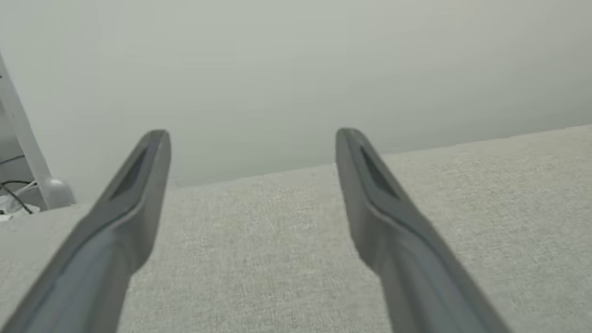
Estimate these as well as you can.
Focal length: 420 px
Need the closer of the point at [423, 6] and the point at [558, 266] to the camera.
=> Pretty sure it's the point at [558, 266].
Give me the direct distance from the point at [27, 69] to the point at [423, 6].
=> 0.538 m or so.
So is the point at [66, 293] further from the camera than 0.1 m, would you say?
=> nope
